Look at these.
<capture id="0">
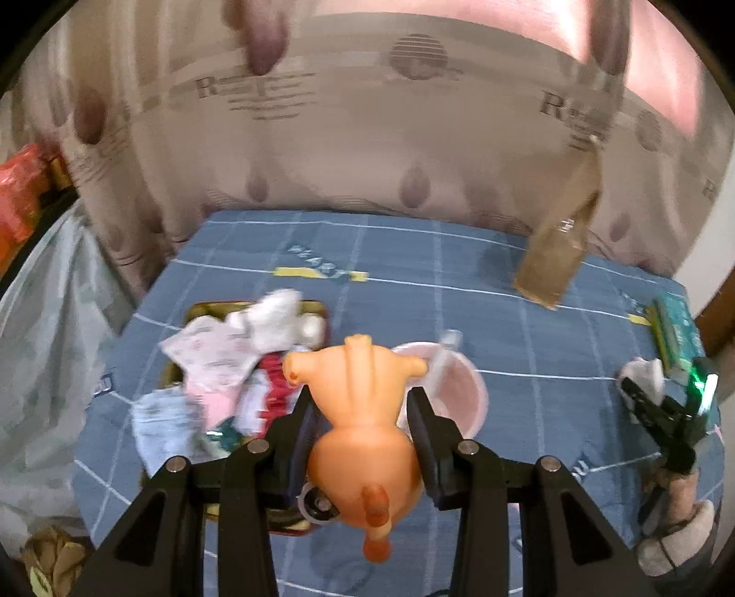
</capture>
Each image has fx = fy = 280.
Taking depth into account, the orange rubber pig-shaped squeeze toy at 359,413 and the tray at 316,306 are 8.6 inches apart.
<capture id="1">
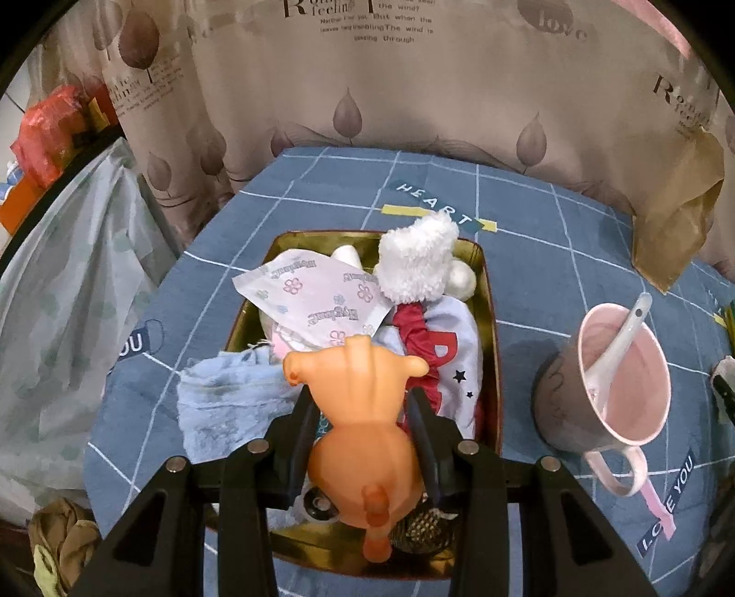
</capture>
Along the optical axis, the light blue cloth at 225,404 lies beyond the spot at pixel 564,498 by 3.1 inches.
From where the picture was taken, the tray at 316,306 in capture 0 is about 12.0 inches away.
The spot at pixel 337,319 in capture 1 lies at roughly 7.1 inches from the camera.
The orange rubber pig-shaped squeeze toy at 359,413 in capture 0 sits 3.8 inches from the camera.
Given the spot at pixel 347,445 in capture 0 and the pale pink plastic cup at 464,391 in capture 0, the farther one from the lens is the pale pink plastic cup at 464,391 in capture 0.
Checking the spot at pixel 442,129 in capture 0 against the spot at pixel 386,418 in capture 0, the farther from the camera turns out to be the spot at pixel 442,129 in capture 0.
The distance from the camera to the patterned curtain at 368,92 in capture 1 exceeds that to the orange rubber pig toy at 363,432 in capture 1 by 8.9 inches.
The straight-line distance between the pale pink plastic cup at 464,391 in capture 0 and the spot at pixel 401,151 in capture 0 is 14.3 inches.
